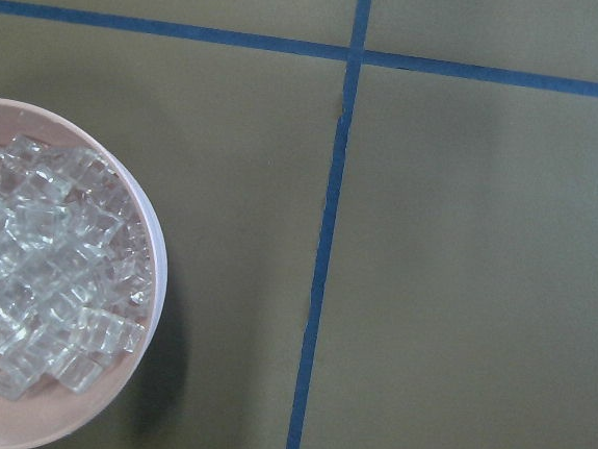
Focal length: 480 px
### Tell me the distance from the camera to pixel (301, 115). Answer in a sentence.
It's 35.6cm away.

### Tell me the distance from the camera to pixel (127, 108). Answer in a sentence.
It's 36.4cm away.

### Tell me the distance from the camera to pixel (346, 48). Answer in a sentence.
It's 35.2cm away.

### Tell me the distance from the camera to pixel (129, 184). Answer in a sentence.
It's 26.7cm away.

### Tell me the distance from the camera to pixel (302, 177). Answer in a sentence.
It's 35.7cm away.

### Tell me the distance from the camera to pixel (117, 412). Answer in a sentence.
It's 37.1cm away.

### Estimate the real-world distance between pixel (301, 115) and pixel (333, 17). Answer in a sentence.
That's roughly 7.5cm.

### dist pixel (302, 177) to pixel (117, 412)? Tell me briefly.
22.7cm

